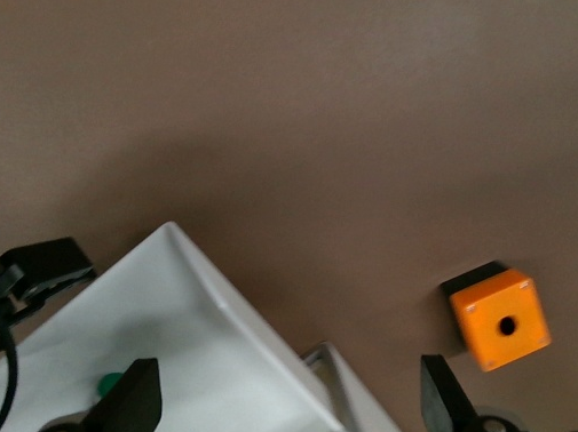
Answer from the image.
Operator: what is distance of the orange box to the camera
[A] 0.430 metres
[B] 0.935 metres
[C] 4.435 metres
[D] 2.037 metres
Robot: [A] 0.430 metres
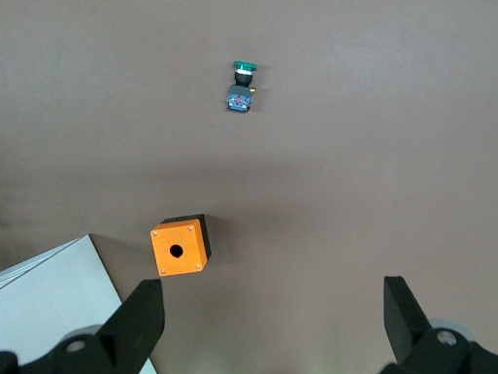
Operator: what is distance of the orange box to the camera
[A] 0.600 metres
[B] 1.865 metres
[C] 1.057 metres
[D] 0.340 metres
Robot: [A] 0.600 metres
